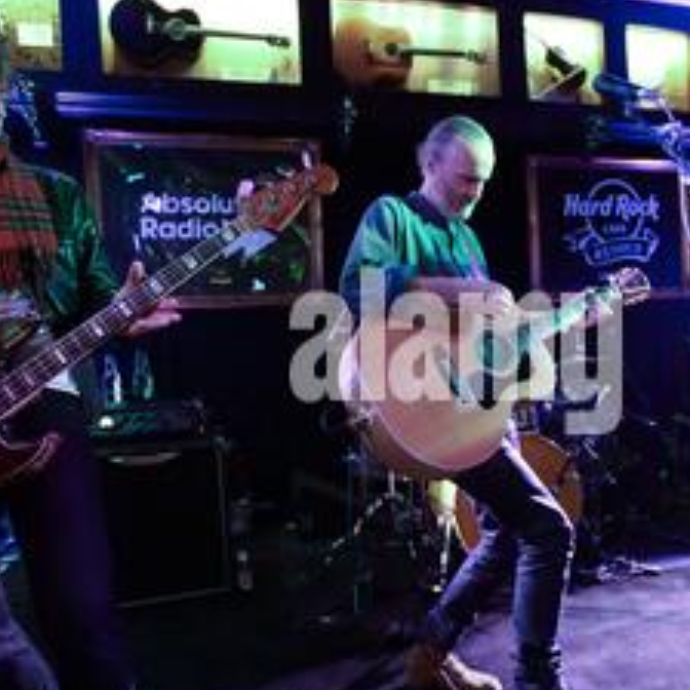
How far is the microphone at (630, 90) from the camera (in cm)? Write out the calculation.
Edge pixels: (593, 80), (656, 102)
Real size across the line of sight ≈ 17.2 cm
Apparent size = √((656 − 593)² + (102 − 80)²) = 67 px
Focal length ≈ 790 px
Distance from the camera = focal length × real size ÷ apparent size = 790 × 17.2 ÷ 67 = 202.8 cm
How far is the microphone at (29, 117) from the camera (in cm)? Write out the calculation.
Edge pixels: (17, 73), (34, 150)
Real size across the line of sight ≈ 40.1 cm
Apparent size = √((34 − 17)² + (150 − 73)²) = 79 px
Distance from the camera = focal length × real size ÷ apparent size = 790 × 40.1 ÷ 79 = 401.0 cm
